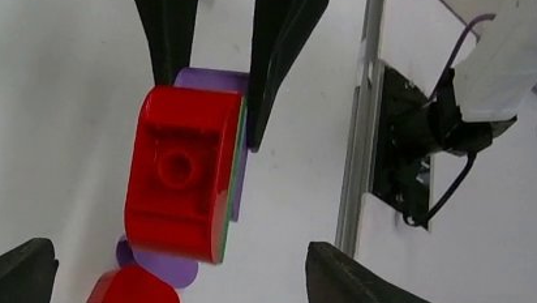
Which way should a virtual pan shift the view, left or right, so that the purple block near 177,271 drifts toward the edge?

Right

First claim: the red block near 187,129 is not nearer the camera than the purple block near 177,271. Second claim: the purple block near 177,271 is not nearer the camera than the red block near 187,129. Which is mistaken, the second claim or the first claim?

The first claim

